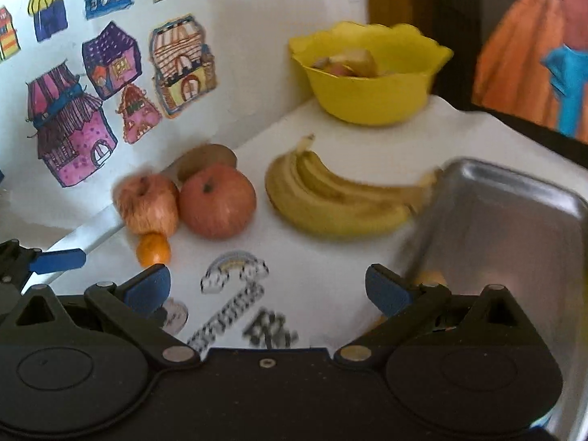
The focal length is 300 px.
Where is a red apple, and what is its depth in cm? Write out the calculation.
Position in the image: (218, 202)
Endpoints: (188, 227), (246, 178)
Size in pixels = sqrt((246 - 188)**2 + (227 - 178)**2) = 76 px
Actual size ~ 6.9 cm
Depth = focal length * actual size / size in pixels = 300 * 6.9 / 76 = 27.2 cm
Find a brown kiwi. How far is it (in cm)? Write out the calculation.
Position in the image: (198, 158)
Endpoints: (176, 168), (233, 152)
Size in pixels = sqrt((233 - 176)**2 + (168 - 152)**2) = 59 px
Actual size ~ 6.4 cm
Depth = focal length * actual size / size in pixels = 300 * 6.4 / 59 = 32.5 cm
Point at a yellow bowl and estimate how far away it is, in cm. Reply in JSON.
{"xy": [384, 100], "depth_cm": 33.4}
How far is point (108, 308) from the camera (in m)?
0.069
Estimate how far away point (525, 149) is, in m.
0.311
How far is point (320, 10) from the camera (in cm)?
44.2
